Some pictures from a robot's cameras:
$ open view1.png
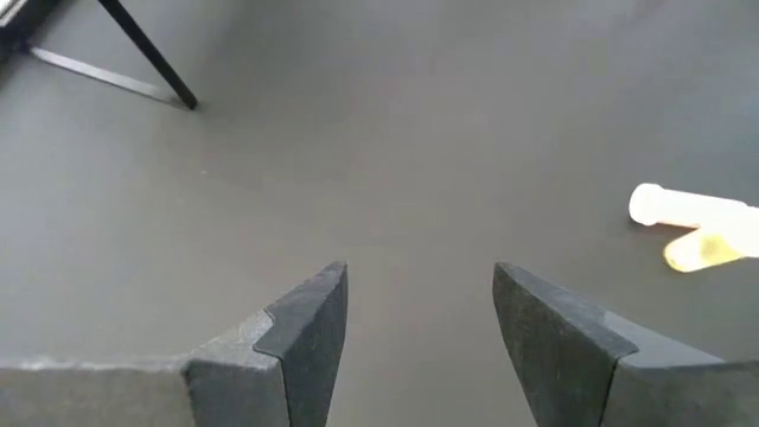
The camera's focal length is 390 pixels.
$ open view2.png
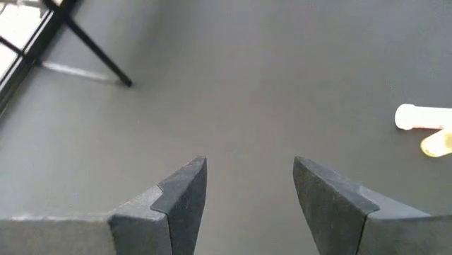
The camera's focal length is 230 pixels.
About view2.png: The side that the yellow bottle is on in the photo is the right.
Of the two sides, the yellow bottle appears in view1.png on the right.
